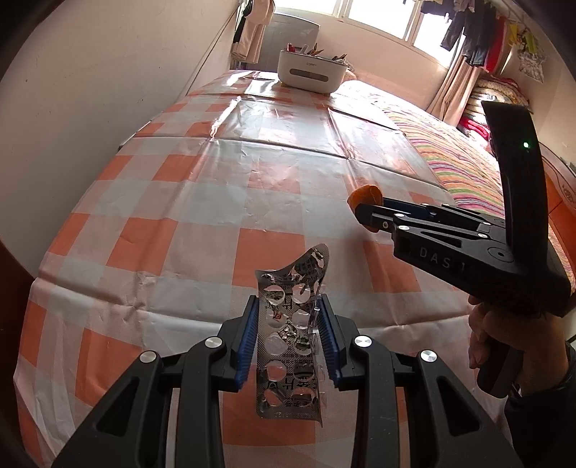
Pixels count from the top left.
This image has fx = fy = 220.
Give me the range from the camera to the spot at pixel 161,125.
28.7cm
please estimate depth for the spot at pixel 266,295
12.0cm
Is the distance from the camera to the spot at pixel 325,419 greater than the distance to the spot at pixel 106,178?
No
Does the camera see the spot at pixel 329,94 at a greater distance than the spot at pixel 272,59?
No
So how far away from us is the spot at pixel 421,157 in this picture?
40.7cm
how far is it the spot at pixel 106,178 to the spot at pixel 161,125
15.2cm
